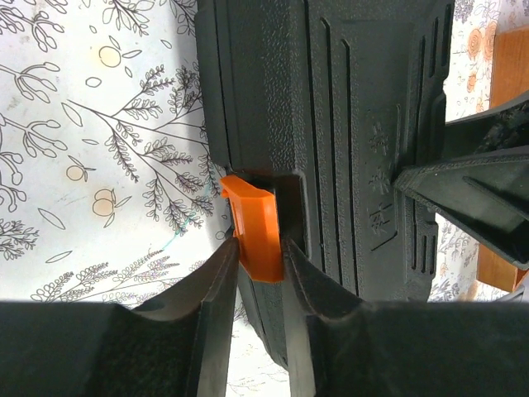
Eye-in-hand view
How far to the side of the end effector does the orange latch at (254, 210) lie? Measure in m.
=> left by 0.001 meters
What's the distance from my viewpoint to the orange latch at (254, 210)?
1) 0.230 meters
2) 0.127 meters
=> 2
